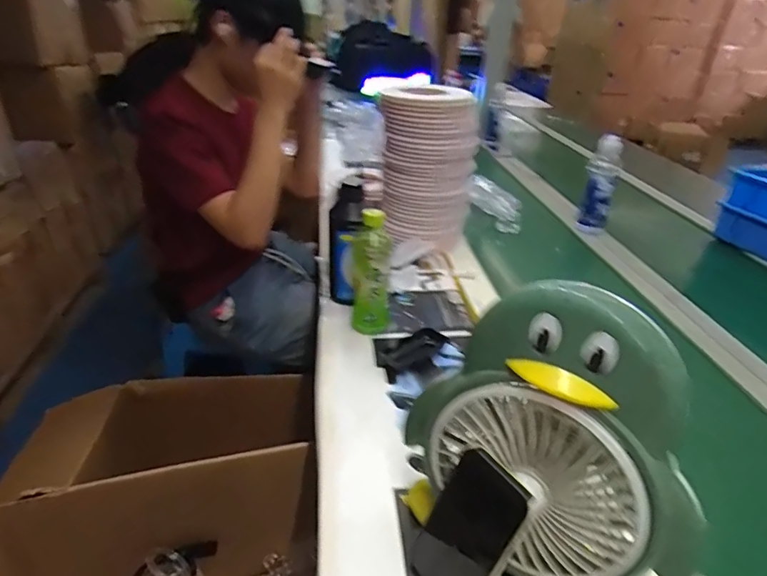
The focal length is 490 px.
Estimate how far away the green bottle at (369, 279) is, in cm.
79.1
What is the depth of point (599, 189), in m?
1.18
